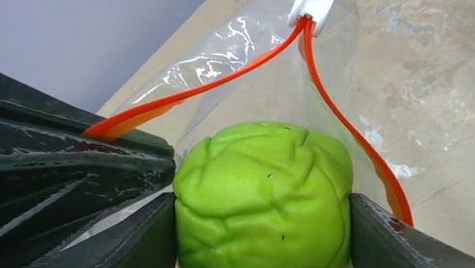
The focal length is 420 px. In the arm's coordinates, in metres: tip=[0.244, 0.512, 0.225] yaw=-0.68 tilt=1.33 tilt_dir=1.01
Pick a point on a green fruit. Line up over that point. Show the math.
Green fruit: at (262, 185)
Spot straight below the gripper: (264, 203)
Offset right in the picture: about 0.012 m
Offset up in the picture: about -0.005 m, ignoring height (the point only appears above the landing spot because of the viewpoint)
Picture right, in the arm's axes = (cos(yaw), sin(yaw)) = (cos(-0.68), sin(-0.68)) = (0.778, -0.629)
Picture up, in the arm's axes = (-sin(yaw), cos(yaw)) = (0.629, 0.778)
Move = offset right * picture right + offset up * picture up = 0.012 * (0.778, -0.629) + (-0.005) * (0.629, 0.778) = (0.006, -0.011) m
Target = tip + move = (0.244, 0.512) + (0.006, -0.011) = (0.250, 0.501) m
Distance to move = sqrt(0.006^2 + (-0.011)^2) = 0.013 m
Lined up before the move (within 0.02 m)? 0.013 < 0.02, so yes
